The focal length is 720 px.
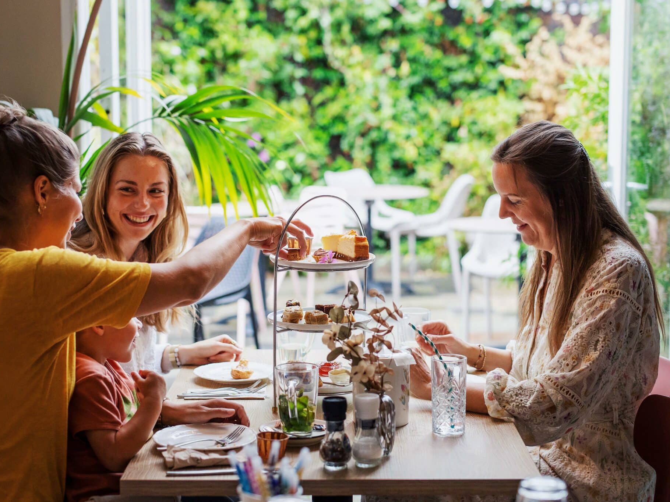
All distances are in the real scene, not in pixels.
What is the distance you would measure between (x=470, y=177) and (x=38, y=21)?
15.0 feet

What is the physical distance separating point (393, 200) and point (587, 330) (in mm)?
5969

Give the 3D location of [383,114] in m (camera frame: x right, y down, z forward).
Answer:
(0.51, -1.42, 7.46)

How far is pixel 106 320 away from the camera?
139 cm

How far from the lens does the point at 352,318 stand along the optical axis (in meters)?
1.50

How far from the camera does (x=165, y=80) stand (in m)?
2.78

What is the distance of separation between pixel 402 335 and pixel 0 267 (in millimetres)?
1022

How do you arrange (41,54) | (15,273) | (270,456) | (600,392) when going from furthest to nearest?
(41,54), (600,392), (15,273), (270,456)

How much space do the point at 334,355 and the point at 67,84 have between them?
168cm

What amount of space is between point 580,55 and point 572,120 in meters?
3.42

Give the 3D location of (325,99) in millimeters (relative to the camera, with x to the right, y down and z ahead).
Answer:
(-99, -1597, 7558)

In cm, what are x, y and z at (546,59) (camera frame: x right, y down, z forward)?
(212, -193, 725)

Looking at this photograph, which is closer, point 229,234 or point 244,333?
point 229,234

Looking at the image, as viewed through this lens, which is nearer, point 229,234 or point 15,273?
point 15,273

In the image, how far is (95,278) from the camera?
1.36 meters

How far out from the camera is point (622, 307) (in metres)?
1.63

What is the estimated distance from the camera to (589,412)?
1.61 m

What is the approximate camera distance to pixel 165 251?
231cm

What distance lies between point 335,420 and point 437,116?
21.2 ft

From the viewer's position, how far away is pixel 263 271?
528 centimetres

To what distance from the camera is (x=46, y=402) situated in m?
1.40

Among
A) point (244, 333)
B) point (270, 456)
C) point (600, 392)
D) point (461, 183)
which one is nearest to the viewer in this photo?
point (270, 456)
